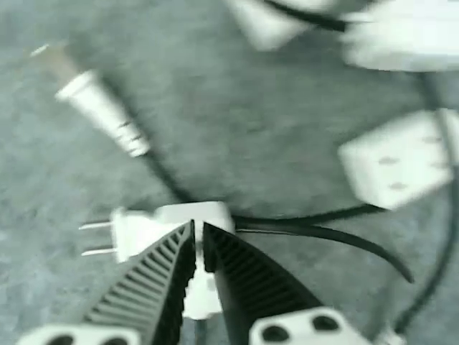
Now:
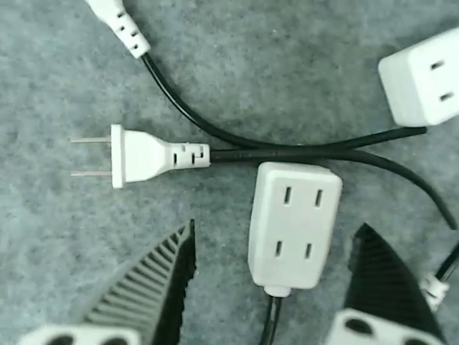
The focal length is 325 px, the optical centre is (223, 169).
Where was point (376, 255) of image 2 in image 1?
on the gripper
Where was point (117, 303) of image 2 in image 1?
on the gripper
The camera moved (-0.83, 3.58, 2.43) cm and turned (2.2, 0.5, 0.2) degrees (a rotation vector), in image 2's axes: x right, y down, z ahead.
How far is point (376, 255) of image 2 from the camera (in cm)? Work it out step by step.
In image 1: it moves with the camera, so can't triangulate
Depth by eye ≈ 9.5 cm
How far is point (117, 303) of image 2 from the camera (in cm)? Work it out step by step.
In image 1: it moves with the camera, so can't triangulate
Depth by eye ≈ 8.2 cm
